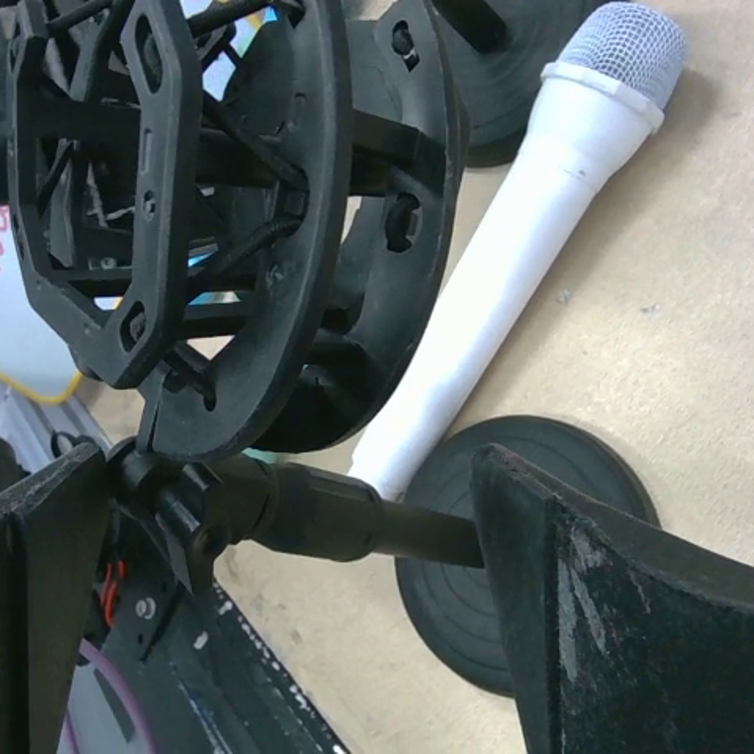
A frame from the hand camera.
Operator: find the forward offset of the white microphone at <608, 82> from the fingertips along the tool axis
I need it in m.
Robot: Approximately 0.158 m.
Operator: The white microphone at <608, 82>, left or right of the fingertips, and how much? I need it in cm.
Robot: Roughly 11.3 cm right for the white microphone at <608, 82>.
